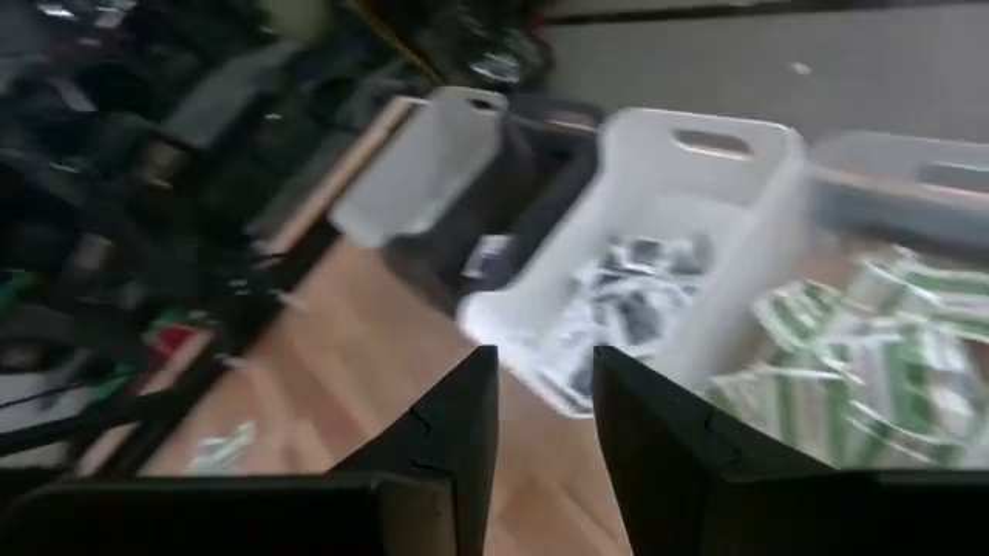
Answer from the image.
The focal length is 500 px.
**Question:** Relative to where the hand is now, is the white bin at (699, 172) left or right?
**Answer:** right

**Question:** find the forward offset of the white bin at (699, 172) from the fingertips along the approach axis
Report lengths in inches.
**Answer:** 10.0in

